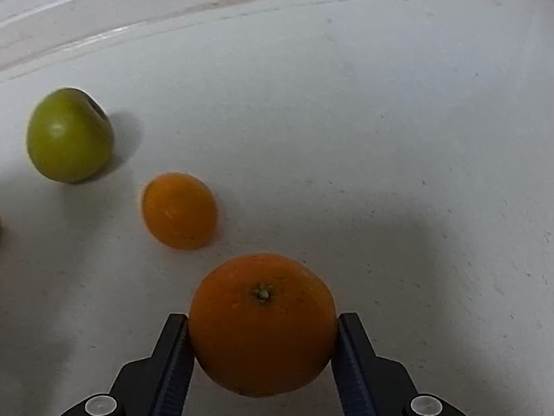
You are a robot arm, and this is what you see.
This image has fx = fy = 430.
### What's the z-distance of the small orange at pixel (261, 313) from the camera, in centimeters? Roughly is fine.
10

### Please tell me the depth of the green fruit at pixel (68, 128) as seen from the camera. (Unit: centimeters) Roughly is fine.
19

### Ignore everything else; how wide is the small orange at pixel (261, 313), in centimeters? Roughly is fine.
4

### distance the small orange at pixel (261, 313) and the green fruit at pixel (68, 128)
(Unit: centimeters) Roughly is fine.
15

